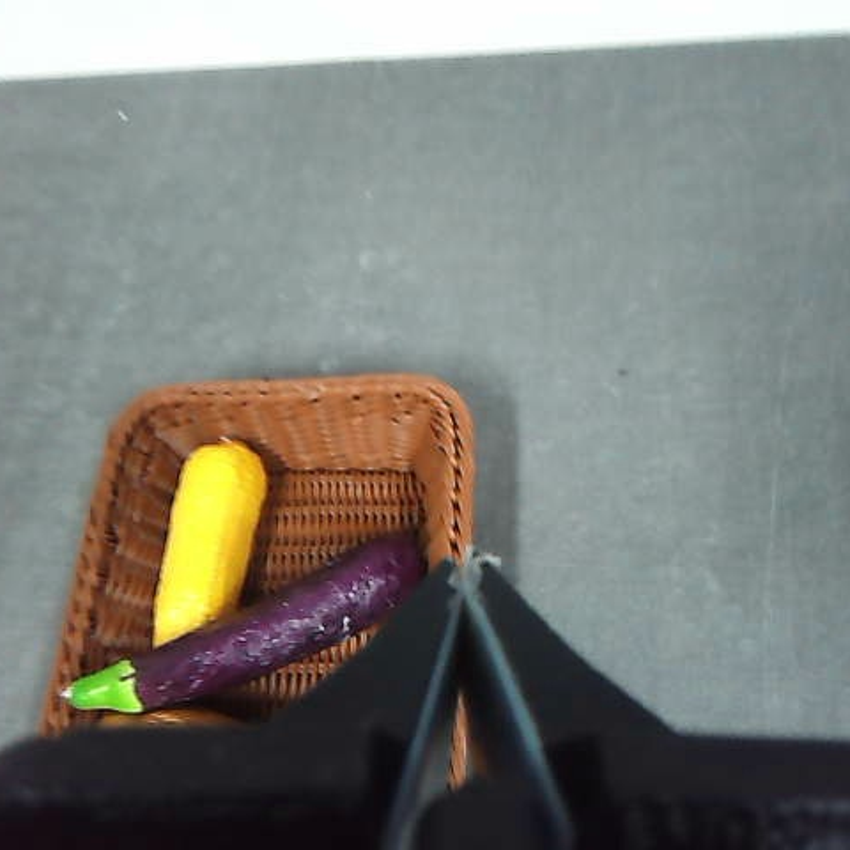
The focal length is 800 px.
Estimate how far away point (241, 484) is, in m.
0.42
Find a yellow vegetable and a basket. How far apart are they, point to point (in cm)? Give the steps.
Yellow vegetable: at (220, 491), depth ≈ 41.3 cm
Basket: at (370, 452), depth ≈ 44.8 cm
Difference in the image plane ≈ 7.6 cm
Depth difference = 44.8 − 41.3 = 3.5 cm
Straight-line distance = √(difference in the image plane² + depth difference²) = √(7.6² + 3.5²) = 8.4 cm
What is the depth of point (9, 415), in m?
0.50
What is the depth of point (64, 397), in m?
0.51
